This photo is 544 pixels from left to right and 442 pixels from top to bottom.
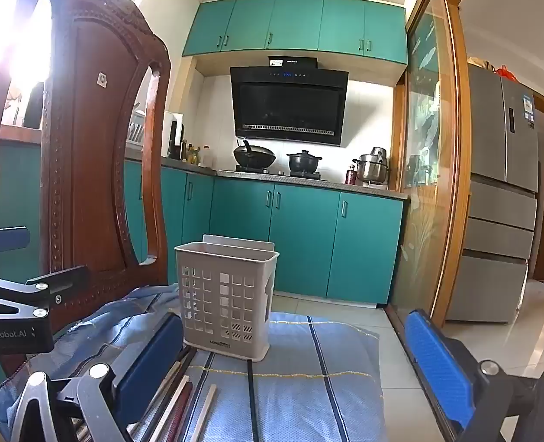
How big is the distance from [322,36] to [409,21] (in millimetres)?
707

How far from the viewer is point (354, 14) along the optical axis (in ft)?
5.104

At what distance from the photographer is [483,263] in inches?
50.32

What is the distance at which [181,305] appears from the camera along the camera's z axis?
1.209 feet

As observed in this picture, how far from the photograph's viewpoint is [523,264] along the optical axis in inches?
47.29

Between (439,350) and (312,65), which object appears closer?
(439,350)

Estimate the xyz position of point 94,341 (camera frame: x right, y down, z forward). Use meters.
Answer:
(-0.273, 0.174, 0.307)

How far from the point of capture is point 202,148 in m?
2.249

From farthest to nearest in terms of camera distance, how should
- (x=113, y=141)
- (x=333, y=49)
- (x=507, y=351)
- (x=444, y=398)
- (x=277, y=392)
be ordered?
(x=333, y=49), (x=507, y=351), (x=113, y=141), (x=277, y=392), (x=444, y=398)

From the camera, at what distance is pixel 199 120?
7.407ft

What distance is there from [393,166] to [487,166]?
800 mm

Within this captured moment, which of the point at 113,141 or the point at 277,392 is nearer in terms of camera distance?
the point at 277,392

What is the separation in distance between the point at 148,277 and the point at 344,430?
0.407 m

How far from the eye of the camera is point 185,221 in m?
1.447

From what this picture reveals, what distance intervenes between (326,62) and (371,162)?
88.1 centimetres

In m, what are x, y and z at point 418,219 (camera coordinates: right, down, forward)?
(0.802, -0.019, 1.318)

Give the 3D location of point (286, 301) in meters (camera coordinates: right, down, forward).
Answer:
(0.086, 0.511, 1.638)

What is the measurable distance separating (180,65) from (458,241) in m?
2.319

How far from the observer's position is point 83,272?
0.138m

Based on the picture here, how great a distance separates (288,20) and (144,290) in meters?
2.109

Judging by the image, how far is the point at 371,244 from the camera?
1586 mm

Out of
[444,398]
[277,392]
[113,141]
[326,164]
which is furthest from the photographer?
[326,164]

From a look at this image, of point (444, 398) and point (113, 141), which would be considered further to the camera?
point (113, 141)
